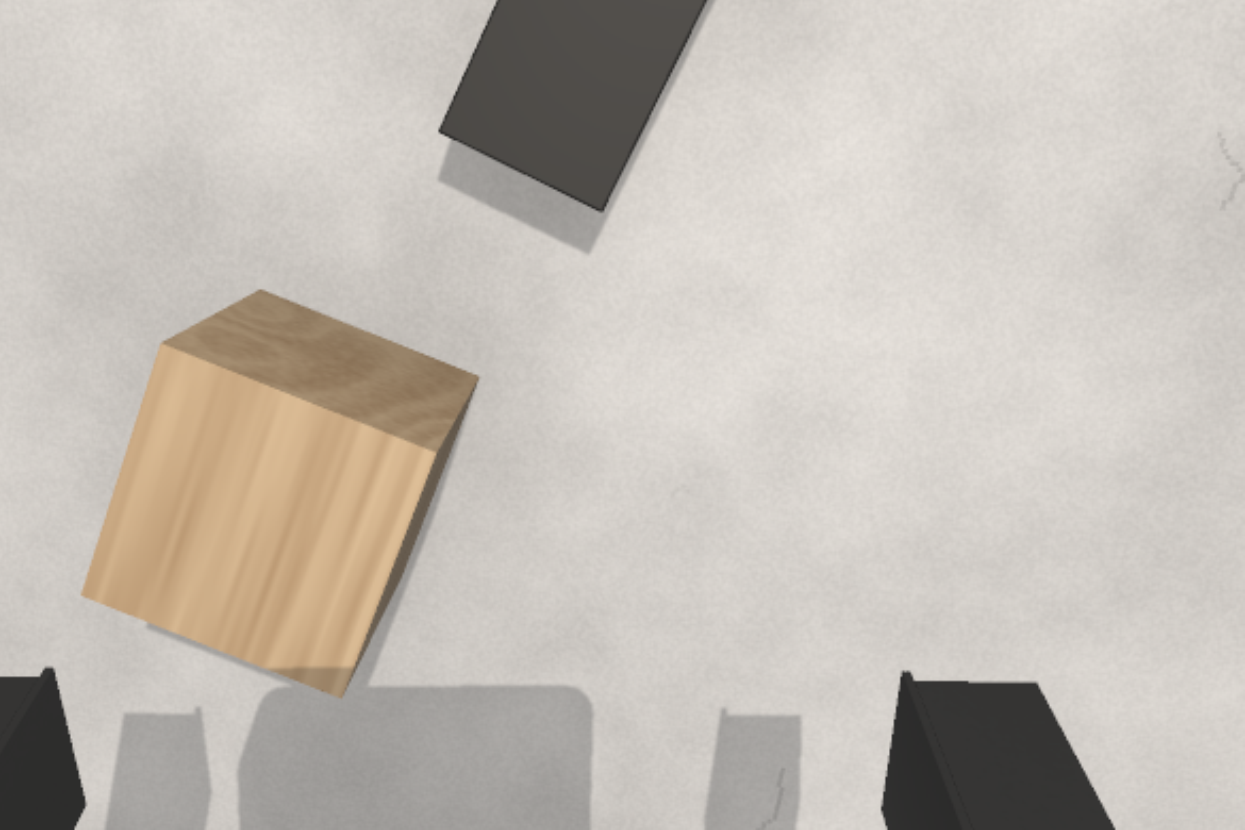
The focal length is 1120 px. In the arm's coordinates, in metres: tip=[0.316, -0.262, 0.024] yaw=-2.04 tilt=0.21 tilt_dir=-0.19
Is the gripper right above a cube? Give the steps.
Cube: at (277, 486)
Where the gripper would land: (544, 484)
Gap right in the image ≈ -0.031 m
Gap up in the image ≈ 0.013 m
Image right, in the arm's axes = (cos(yaw), sin(yaw)) = (cos(-2.04), sin(-2.04)) = (-0.452, -0.892)
Image up, in the arm's axes = (-sin(yaw), cos(yaw)) = (0.892, -0.452)
Move = gap right * image right + gap up * image up = -0.031 * (-0.452, -0.892) + 0.013 * (0.892, -0.452) = (0.026, 0.022) m
New position = tip + move = (0.316, -0.262) + (0.026, 0.022) = (0.342, -0.240) m
Length of the move = sqrt(0.026^2 + 0.022^2) = 0.034 m
Lined up (within 0.02 m)? 0.034 >= 0.02, so no
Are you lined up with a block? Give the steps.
Block: at (590, 22)
Where the gripper would land: (544, 484)
Gap right in the image ≈ 0.008 m
Gap up in the image ≈ 0.072 m
Image right, in the arm's axes = (cos(yaw), sin(yaw)) = (cos(-2.04), sin(-2.04)) = (-0.452, -0.892)
Image up, in the arm's axes = (-sin(yaw), cos(yaw)) = (0.892, -0.452)
Move = gap right * image right + gap up * image up = 0.008 * (-0.452, -0.892) + 0.072 * (0.892, -0.452) = (0.061, -0.040) m
New position = tip + move = (0.316, -0.262) + (0.061, -0.040) = (0.377, -0.302) m
Length of the move = sqrt(0.061^2 + (-0.040)^2) = 0.073 m
Lined up (within 0.02 m)? 0.073 >= 0.02, so no
